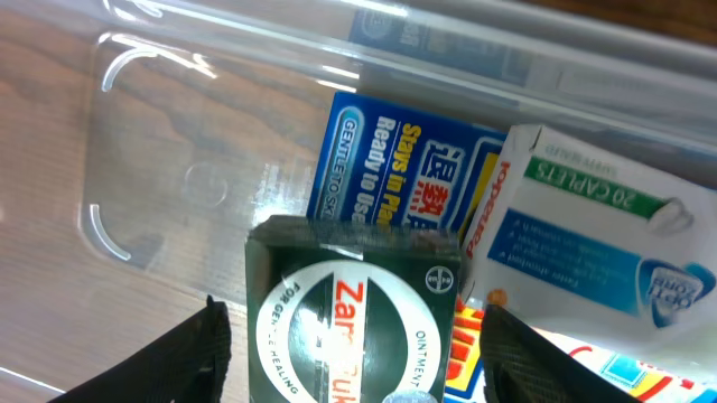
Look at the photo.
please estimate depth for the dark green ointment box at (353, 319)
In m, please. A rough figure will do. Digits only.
0.10
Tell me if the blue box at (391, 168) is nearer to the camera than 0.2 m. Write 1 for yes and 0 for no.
1
